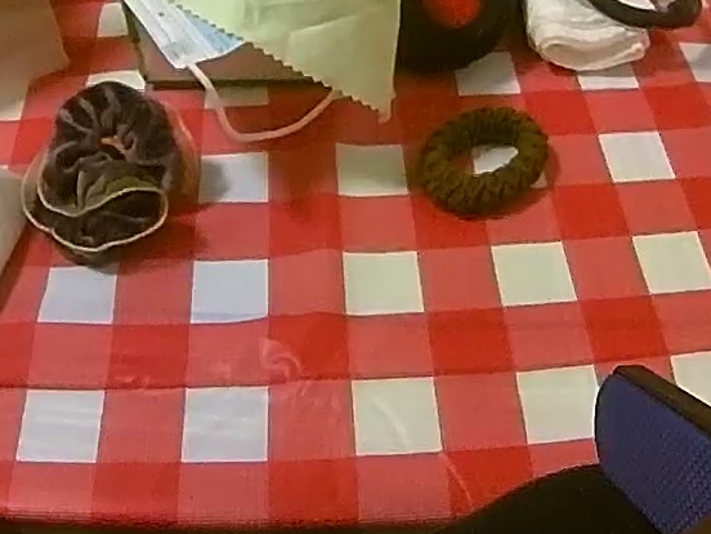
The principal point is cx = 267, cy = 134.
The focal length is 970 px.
Prompt: where is the dark scrunchie relative to the camera? answer as x, y, z in mm, using x right, y up, z backward.
Response: (-63, -14, -341)

